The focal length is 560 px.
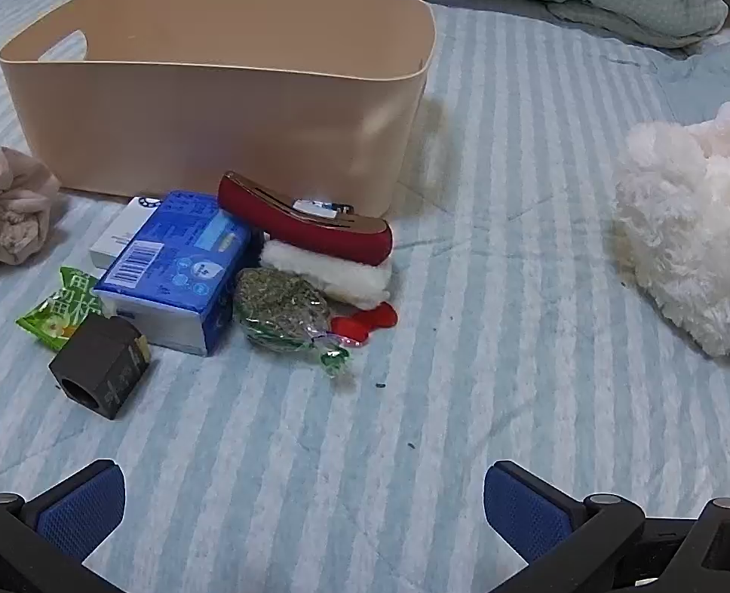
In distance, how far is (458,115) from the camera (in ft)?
1.613

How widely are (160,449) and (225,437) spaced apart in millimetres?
34

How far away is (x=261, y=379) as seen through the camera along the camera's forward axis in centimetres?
29.1

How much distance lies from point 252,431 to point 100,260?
154mm

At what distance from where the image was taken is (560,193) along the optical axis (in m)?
0.421

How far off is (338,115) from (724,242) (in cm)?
24.4

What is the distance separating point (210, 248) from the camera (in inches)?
11.91

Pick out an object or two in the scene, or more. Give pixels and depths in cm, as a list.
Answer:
- blue tissue pack (180, 266): 29.0 cm
- white fluffy roll (327, 274): 30.3 cm
- beige plastic bin (217, 107): 30.6 cm
- green snack packet (56, 315): 28.8 cm
- red case (305, 217): 31.1 cm
- black block (100, 364): 25.4 cm

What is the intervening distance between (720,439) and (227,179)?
1.098ft

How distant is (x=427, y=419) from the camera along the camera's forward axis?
28.5cm

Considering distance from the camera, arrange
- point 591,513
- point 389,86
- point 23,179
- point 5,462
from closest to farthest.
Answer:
point 591,513 → point 5,462 → point 389,86 → point 23,179

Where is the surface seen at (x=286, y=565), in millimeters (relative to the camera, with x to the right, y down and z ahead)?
(-34, 120, 231)

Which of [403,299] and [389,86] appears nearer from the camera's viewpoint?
[389,86]

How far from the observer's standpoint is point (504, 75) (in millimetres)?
562

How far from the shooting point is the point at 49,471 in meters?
0.243

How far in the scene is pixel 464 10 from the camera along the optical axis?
690 millimetres

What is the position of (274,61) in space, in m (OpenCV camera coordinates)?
(-0.078, -0.214, 0.476)

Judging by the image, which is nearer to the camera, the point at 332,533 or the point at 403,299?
the point at 332,533
